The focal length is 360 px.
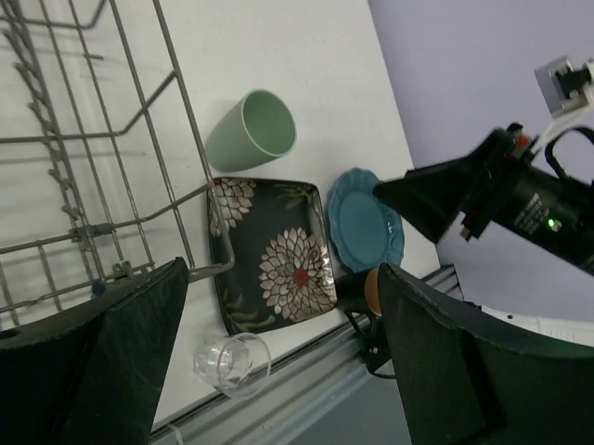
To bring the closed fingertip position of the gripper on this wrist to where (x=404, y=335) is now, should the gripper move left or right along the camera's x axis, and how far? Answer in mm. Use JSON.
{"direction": "right", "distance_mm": 39}

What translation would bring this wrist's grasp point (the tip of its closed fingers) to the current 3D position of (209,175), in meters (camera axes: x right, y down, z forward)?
(-0.058, -0.054, 0.118)

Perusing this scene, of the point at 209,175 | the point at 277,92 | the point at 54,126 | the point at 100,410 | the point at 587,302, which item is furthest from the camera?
the point at 587,302

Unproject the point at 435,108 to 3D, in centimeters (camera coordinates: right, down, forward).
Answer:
(31.3, -25.9, 80.7)

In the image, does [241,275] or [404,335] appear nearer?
[404,335]

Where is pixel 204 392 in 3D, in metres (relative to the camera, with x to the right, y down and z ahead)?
(-0.101, 0.186, 0.401)

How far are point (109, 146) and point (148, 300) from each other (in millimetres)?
331

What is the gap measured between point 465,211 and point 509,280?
583 millimetres

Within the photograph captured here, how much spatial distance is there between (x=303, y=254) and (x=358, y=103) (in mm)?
362

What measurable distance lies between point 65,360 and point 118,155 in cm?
35.9

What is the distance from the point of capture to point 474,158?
273 millimetres

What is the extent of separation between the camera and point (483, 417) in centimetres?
6.6

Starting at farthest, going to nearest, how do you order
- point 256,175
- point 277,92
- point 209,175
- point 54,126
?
point 277,92, point 256,175, point 54,126, point 209,175

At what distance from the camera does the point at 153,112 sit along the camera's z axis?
1.397ft

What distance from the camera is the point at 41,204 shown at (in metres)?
0.333

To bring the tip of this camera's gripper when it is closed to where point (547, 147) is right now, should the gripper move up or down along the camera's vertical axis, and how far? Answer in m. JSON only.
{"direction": "up", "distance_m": 0.080}

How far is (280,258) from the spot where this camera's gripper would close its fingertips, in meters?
0.353

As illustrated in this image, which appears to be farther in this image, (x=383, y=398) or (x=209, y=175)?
(x=383, y=398)

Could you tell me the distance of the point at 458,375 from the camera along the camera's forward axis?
2.95 inches

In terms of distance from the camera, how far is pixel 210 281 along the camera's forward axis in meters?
0.432

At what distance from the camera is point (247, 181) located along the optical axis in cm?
46.8

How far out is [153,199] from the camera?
0.406 metres

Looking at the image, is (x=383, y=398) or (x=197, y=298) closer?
(x=197, y=298)

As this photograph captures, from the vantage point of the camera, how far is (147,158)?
410 millimetres

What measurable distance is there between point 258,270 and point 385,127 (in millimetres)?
467

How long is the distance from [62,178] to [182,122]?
15.4 cm

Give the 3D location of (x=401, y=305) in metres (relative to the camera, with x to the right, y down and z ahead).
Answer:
(0.033, 0.025, 0.115)
